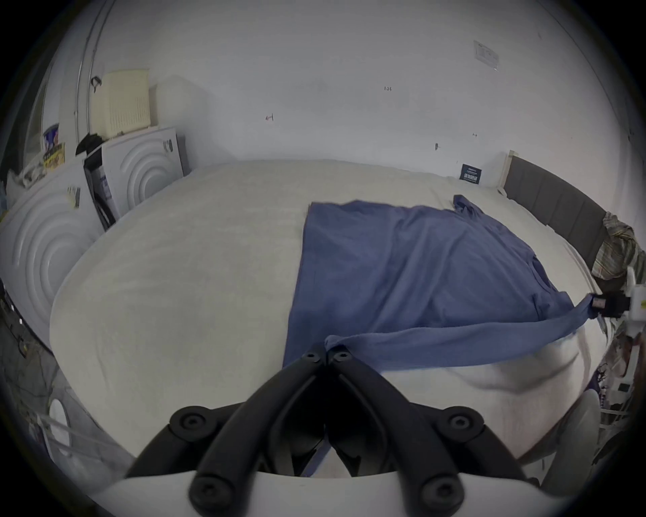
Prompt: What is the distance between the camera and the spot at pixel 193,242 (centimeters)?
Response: 32.5 centimeters.

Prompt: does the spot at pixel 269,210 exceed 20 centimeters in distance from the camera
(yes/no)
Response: Yes.

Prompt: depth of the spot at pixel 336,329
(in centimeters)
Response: 20.6 centimeters.

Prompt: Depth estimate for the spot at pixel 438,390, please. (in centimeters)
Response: 14.5 centimeters.

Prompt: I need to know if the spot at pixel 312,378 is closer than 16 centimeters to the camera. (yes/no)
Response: Yes.

